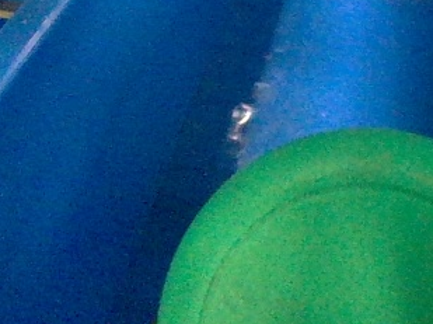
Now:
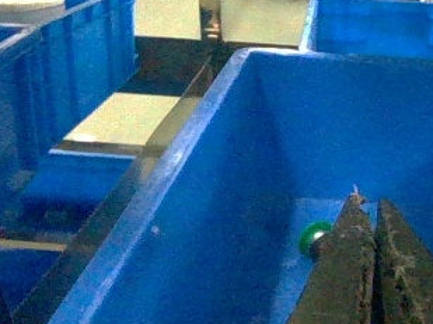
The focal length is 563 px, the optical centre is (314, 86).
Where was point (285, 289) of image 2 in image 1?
[271, 78]
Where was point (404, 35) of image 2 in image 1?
out of view
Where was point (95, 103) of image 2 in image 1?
out of view
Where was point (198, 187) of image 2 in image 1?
out of view
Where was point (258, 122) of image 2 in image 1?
out of view
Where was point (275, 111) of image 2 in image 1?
out of view
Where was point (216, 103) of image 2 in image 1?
out of view
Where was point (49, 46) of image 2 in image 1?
out of view
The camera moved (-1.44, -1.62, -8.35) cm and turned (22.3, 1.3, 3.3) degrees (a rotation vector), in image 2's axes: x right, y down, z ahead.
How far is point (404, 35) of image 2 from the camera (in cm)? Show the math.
Same point in image 1: out of view, so can't triangulate
Depth by eye ≈ 103.2 cm
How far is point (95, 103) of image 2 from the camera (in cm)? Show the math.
Same point in image 1: out of view, so can't triangulate
Depth by eye ≈ 83.3 cm
